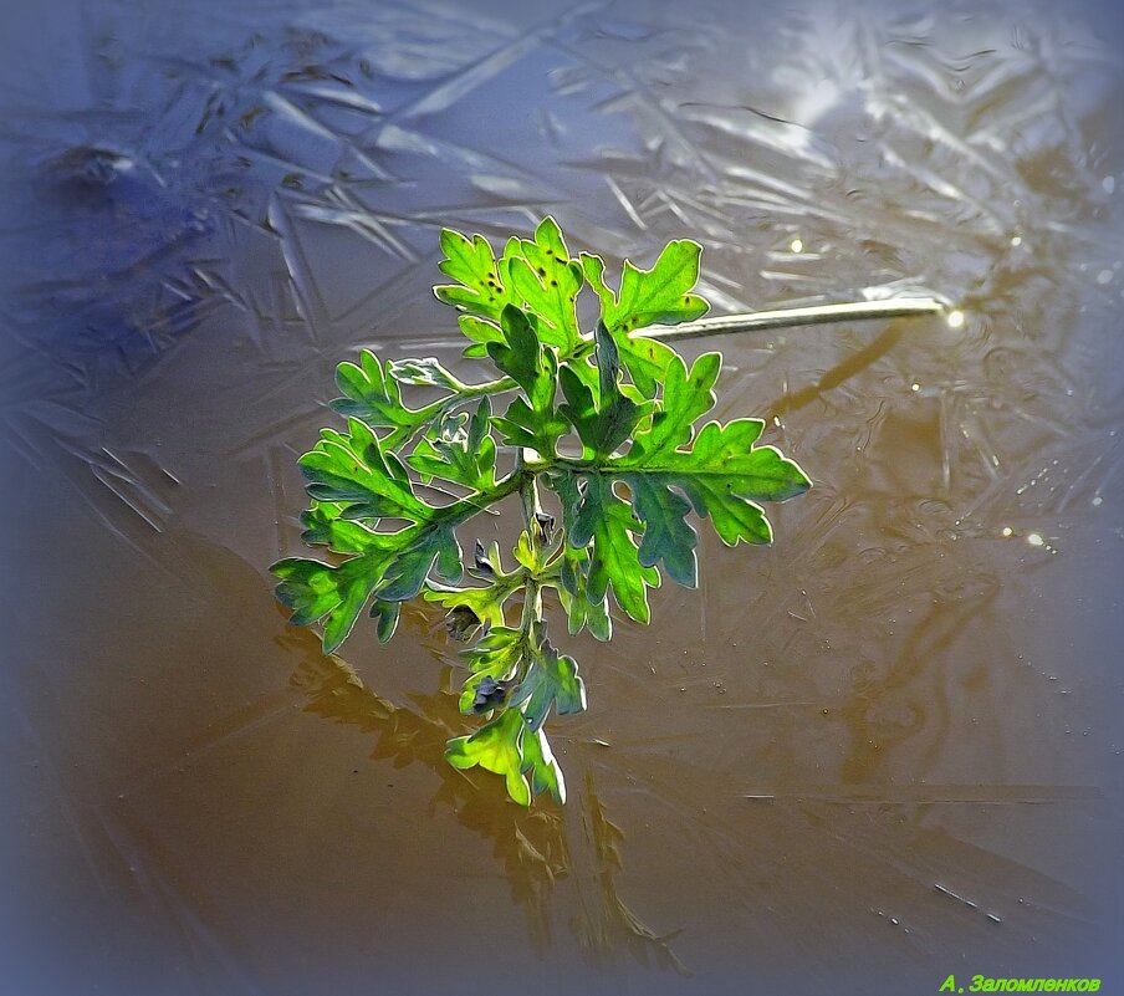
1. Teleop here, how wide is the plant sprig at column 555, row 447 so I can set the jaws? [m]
The plant sprig at column 555, row 447: about 0.135 m.
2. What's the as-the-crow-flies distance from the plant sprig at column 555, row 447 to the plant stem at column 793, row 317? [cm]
It comes to 10.7 cm.
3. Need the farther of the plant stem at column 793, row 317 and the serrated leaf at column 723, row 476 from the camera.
The plant stem is the farther one.
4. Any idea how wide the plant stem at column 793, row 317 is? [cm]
0.4 cm
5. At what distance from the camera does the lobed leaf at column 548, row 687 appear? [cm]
Roughly 33.5 cm from the viewpoint.
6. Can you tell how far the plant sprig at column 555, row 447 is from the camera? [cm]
The camera is 33.2 cm from the plant sprig at column 555, row 447.
